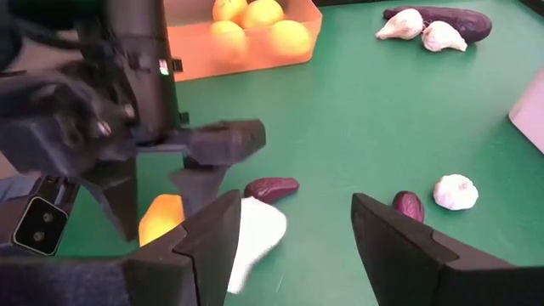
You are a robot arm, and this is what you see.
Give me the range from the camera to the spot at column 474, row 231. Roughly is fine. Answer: Approximately 10 inches
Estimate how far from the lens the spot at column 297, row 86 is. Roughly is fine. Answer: Approximately 15 inches
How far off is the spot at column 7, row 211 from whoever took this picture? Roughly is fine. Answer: Approximately 9 inches
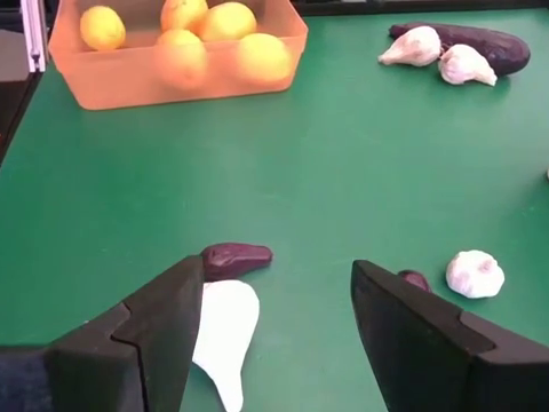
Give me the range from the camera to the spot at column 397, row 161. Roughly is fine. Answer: Approximately 14 inches
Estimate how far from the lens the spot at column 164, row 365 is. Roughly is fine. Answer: Approximately 3 inches
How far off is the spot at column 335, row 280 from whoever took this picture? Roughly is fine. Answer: Approximately 11 inches
